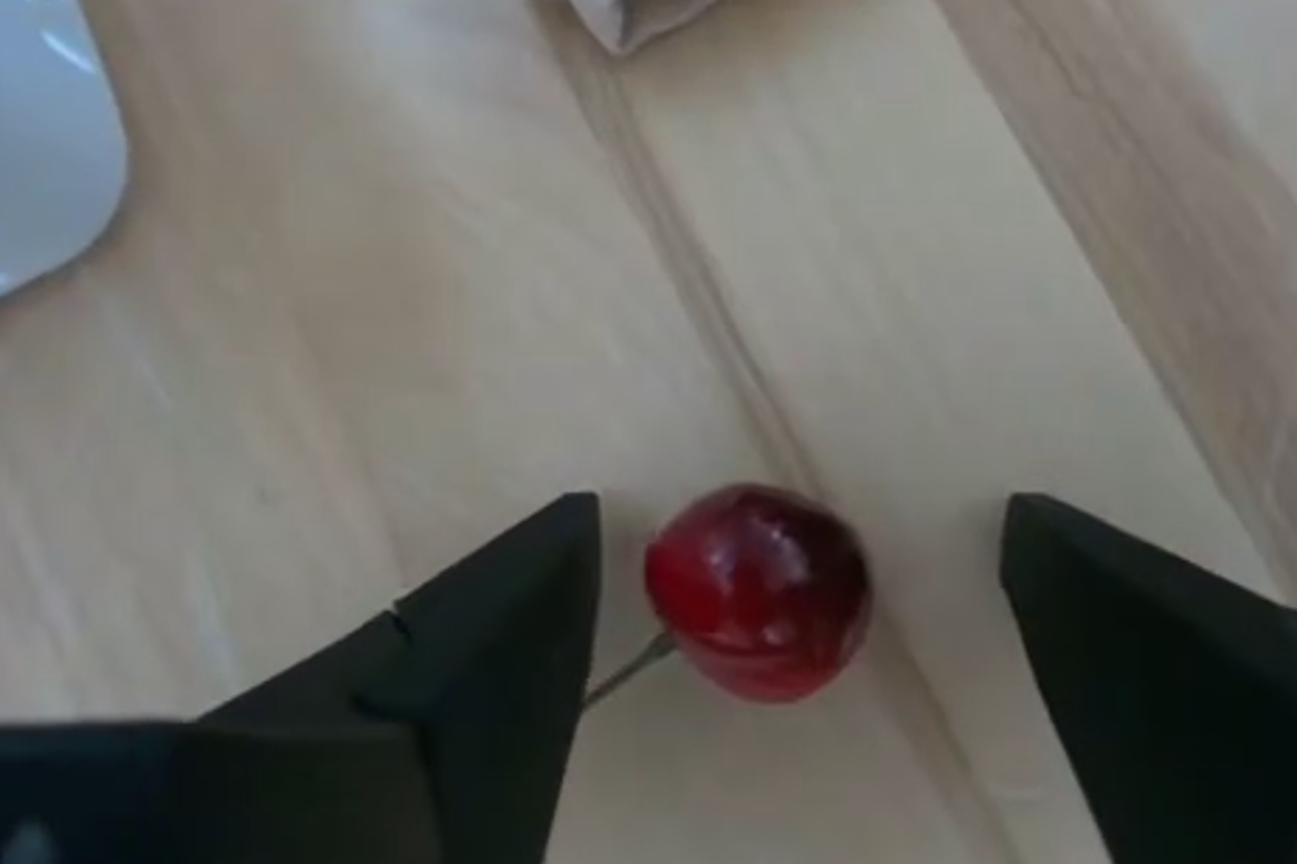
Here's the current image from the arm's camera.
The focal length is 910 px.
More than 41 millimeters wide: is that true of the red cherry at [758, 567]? nope
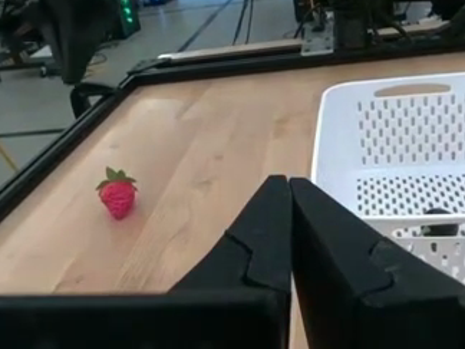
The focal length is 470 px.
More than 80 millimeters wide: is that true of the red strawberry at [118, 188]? nope
